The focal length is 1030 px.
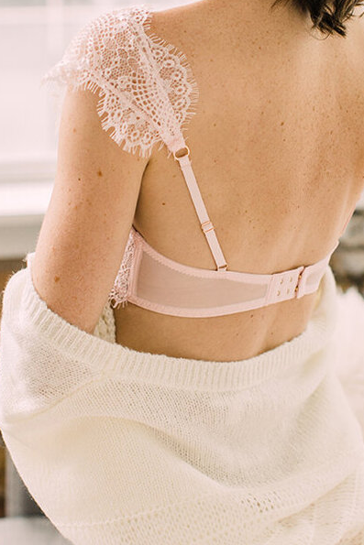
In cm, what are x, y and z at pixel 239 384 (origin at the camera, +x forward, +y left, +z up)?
(113, -6, -12)

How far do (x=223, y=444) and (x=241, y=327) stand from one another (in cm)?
13

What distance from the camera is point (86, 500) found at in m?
1.09

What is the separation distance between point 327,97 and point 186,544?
49cm

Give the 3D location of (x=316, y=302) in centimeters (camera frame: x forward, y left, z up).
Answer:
(133, -17, -4)

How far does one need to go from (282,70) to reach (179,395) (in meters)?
0.35

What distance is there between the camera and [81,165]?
0.98 metres

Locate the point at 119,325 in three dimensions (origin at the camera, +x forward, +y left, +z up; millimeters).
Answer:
(1122, 68, -57)

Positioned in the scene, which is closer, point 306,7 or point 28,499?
point 306,7

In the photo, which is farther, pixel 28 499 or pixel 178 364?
pixel 28 499

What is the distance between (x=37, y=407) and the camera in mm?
1064

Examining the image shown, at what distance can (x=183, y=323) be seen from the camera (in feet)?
3.56

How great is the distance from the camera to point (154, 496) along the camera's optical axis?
3.51 ft

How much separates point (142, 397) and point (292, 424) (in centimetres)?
23

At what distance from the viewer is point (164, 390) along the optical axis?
42.6 inches

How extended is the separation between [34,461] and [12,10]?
178cm

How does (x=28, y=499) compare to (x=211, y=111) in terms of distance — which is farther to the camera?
(x=28, y=499)

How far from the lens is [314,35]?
105cm

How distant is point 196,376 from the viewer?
1092 mm

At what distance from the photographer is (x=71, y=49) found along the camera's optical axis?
986 mm

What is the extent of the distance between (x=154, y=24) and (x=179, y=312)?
0.30 meters
